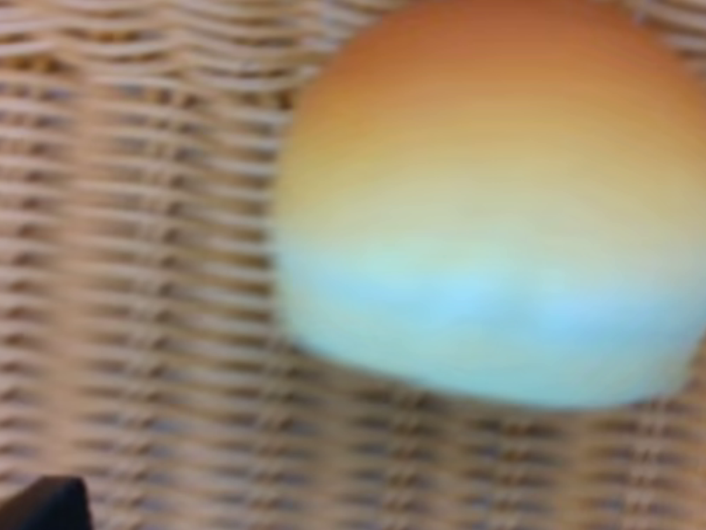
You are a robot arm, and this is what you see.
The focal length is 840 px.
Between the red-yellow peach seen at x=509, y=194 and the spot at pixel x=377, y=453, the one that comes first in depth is the red-yellow peach seen at x=509, y=194.
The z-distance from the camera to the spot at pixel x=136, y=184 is 0.173 m.
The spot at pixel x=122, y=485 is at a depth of 0.175 m.
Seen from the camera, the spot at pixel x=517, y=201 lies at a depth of 0.114 m.
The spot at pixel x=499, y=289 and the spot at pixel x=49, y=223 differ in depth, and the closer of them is the spot at pixel x=499, y=289.
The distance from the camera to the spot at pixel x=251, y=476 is 0.176 m.
